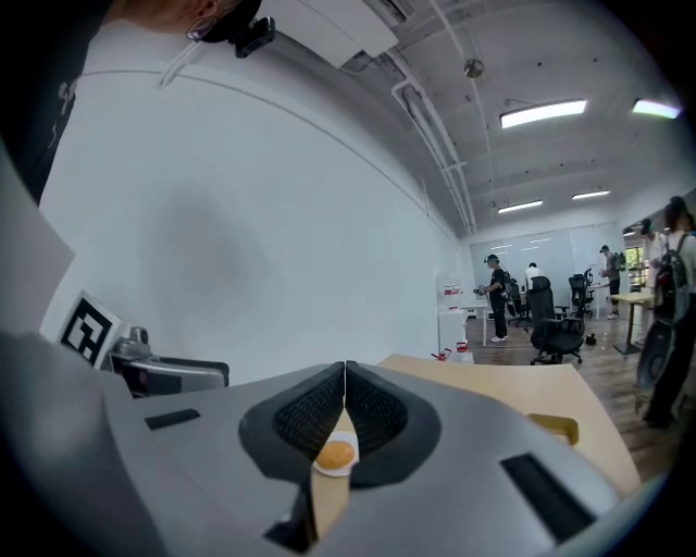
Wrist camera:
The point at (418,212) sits 166.5 centimeters from the camera.
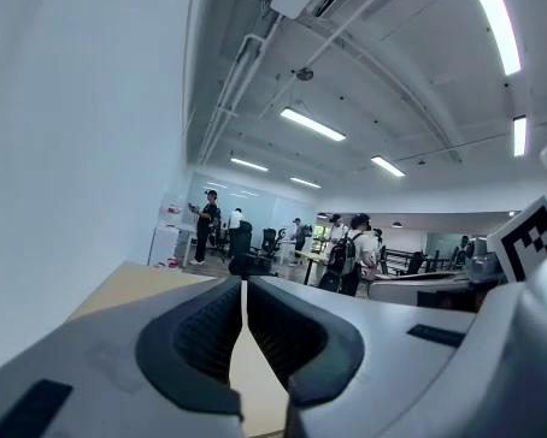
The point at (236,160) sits 424.6 centimeters from the camera.
